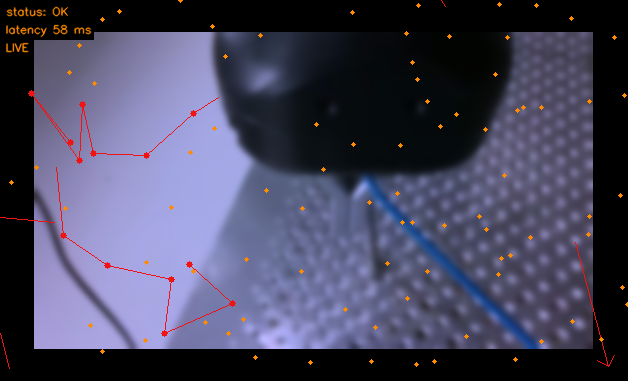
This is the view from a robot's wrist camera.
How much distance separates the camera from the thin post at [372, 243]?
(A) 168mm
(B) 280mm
(B)

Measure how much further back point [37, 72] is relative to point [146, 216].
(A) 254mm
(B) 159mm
(B)

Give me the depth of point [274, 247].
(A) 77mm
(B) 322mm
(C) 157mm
(B)

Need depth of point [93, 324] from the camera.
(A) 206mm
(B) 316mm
(B)

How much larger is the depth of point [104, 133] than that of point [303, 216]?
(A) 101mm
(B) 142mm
(A)

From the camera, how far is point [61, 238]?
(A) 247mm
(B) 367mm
(B)

